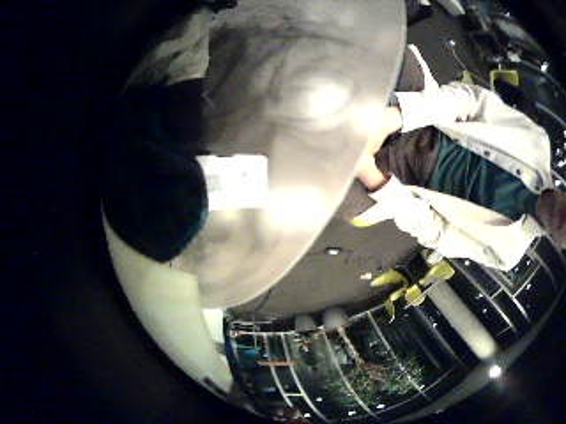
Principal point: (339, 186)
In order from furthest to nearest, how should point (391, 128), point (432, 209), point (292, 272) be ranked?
1. point (292, 272)
2. point (432, 209)
3. point (391, 128)

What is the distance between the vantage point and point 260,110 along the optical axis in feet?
0.220

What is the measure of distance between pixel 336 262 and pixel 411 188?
4.453 ft

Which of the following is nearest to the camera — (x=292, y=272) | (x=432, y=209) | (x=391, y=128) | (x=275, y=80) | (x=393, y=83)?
(x=275, y=80)

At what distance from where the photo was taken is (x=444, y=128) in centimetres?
28.1

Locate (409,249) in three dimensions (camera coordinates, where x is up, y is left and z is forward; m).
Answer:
(-1.066, -1.174, 1.947)

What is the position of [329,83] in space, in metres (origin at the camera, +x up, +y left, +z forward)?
(0.067, 0.006, 0.073)

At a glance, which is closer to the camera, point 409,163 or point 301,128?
point 301,128

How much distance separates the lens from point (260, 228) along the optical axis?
98mm

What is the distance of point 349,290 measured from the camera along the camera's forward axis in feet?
6.184

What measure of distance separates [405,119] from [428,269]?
9.812ft

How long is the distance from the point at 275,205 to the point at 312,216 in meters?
0.031

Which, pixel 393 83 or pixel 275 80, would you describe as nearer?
pixel 275 80

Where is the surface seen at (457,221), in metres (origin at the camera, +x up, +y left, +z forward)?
(-0.096, -0.324, 0.282)

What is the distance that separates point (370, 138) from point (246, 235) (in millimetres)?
131

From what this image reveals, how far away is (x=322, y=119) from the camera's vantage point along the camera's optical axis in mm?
81

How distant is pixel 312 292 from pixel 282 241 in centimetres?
207.3

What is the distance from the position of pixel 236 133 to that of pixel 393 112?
297mm

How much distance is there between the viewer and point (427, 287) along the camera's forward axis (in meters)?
1.463

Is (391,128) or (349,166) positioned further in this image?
(391,128)

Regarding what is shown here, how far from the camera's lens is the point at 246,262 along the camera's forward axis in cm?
10.7

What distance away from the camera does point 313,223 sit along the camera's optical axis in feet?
0.367

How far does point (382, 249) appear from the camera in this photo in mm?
1604
